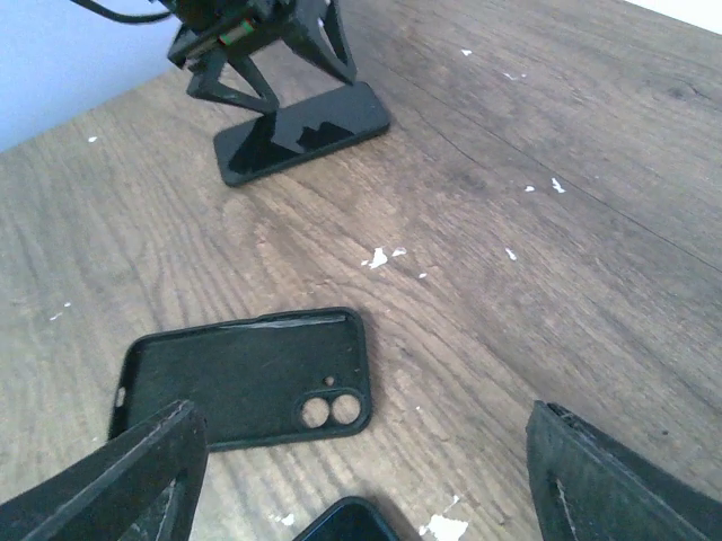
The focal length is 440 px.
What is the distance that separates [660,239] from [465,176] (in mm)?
134

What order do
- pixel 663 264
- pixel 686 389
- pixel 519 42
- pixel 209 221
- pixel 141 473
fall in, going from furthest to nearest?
pixel 519 42
pixel 209 221
pixel 663 264
pixel 686 389
pixel 141 473

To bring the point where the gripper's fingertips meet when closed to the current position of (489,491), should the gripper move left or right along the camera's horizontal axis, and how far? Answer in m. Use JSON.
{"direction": "right", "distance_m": 0.063}

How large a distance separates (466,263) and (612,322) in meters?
0.091

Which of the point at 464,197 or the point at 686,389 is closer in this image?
the point at 686,389

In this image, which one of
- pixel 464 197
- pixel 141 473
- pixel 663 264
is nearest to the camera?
pixel 141 473

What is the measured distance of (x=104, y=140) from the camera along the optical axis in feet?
1.373

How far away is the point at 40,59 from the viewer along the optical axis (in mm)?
452

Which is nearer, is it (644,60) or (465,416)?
(465,416)

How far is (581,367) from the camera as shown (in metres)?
0.242

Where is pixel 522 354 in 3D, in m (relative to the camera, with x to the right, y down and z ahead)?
(0.094, 0.048, 0.251)

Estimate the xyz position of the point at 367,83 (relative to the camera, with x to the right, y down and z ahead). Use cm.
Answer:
(0.8, -17.0, 40.0)

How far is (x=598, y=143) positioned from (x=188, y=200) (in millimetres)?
323

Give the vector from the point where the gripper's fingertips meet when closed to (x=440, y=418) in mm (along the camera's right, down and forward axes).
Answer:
(43, 46, 143)

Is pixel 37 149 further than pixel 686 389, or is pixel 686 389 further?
pixel 37 149

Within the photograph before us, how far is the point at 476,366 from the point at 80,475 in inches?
8.58

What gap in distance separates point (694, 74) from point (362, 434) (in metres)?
0.390

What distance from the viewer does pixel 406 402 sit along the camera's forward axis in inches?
9.64

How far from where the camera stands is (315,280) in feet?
0.977

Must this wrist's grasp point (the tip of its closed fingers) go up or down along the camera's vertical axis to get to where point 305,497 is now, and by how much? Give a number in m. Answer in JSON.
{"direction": "down", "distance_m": 0.083}

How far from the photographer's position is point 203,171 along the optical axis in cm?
37.3

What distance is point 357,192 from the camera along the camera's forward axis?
0.337 m

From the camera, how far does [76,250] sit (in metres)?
0.343

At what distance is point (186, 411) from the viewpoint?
0.298ft

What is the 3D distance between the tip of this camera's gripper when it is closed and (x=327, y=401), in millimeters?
162

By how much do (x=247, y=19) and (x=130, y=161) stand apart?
0.622 feet

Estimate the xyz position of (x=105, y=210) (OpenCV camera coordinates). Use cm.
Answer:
(-21.1, -5.0, 36.4)
